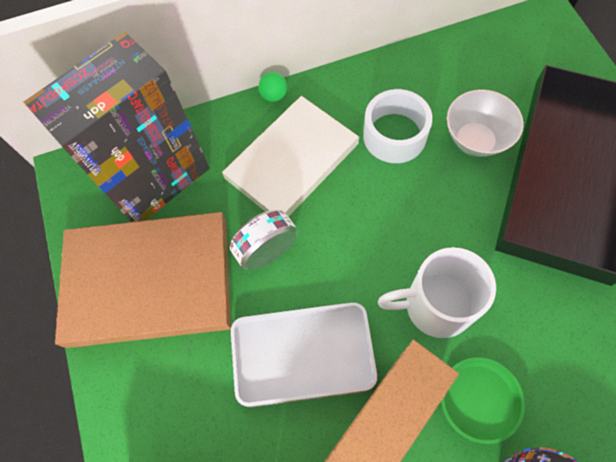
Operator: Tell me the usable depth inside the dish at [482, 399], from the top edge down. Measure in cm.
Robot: Approximately 1.3 cm
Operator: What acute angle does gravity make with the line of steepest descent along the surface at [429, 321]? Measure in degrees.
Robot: Approximately 0 deg
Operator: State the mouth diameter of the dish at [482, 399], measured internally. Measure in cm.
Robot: Approximately 8.9 cm
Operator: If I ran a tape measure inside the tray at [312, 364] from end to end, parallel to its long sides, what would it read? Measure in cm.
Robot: Approximately 16.3 cm
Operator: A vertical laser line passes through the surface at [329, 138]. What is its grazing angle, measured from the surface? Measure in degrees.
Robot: Approximately 90 deg
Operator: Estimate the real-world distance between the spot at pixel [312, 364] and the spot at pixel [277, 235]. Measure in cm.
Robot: Approximately 16.6 cm
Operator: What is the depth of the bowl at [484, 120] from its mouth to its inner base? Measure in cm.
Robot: Approximately 4.7 cm
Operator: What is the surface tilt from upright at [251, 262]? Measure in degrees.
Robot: Approximately 0 deg
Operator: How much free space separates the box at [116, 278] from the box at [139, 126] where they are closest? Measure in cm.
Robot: Approximately 0.5 cm
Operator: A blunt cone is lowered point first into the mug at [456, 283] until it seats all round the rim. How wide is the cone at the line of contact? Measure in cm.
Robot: Approximately 7.7 cm
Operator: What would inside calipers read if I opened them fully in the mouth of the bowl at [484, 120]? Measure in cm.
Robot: Approximately 9.8 cm
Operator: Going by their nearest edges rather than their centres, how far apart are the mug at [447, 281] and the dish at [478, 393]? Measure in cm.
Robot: Approximately 3.2 cm
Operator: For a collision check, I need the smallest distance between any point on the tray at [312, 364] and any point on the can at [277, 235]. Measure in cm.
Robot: Approximately 6.0 cm
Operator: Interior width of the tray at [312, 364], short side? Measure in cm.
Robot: Approximately 9.9 cm
